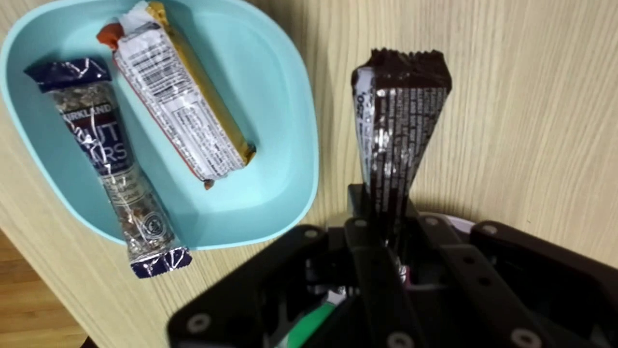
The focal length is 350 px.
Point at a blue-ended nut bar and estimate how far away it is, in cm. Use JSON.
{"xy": [114, 150], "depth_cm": 24.3}
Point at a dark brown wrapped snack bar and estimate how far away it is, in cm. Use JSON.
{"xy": [400, 115], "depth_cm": 11.7}
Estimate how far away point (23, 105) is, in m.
0.223
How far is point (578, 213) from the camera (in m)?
0.315
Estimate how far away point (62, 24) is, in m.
0.214
